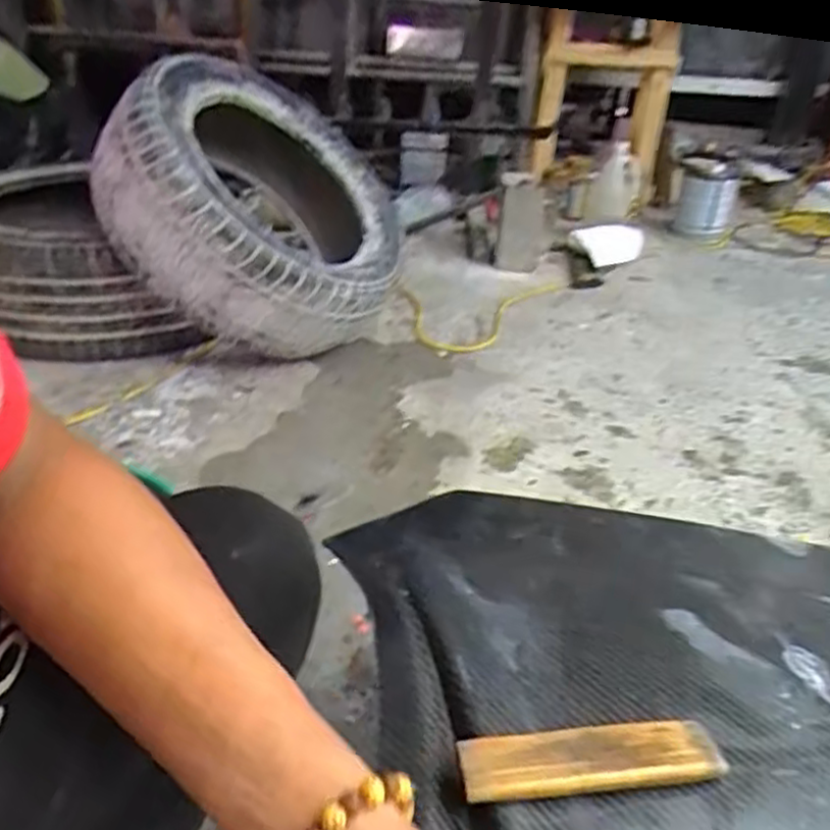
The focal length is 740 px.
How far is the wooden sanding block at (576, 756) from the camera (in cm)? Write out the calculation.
Edge pixels: (460, 775), (720, 749)
True span ≈ 15.1 cm
Span in the image = √((720 - 460)² + (775 - 749)²) = 261 px
Distance from the camera = focal length · true span / span in the image = 740 · 15.1 / 261 = 42.8 cm
